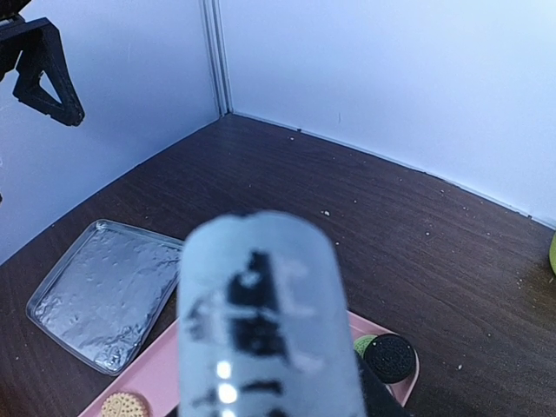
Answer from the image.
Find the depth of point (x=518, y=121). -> 32.3 centimeters
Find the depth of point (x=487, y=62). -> 31.2 centimeters
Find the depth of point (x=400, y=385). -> 20.8 centimeters
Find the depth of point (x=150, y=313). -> 28.1 centimeters
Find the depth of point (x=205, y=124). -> 69.0 centimeters
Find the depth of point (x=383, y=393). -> 6.1 centimeters
